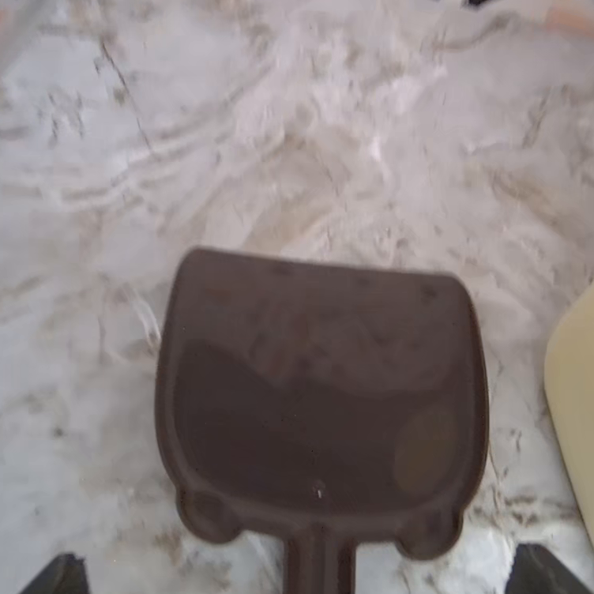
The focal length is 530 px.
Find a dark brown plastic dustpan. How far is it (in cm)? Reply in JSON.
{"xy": [320, 396], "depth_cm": 25.7}
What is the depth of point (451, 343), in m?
0.278
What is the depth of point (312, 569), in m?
0.226
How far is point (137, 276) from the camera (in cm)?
29.7
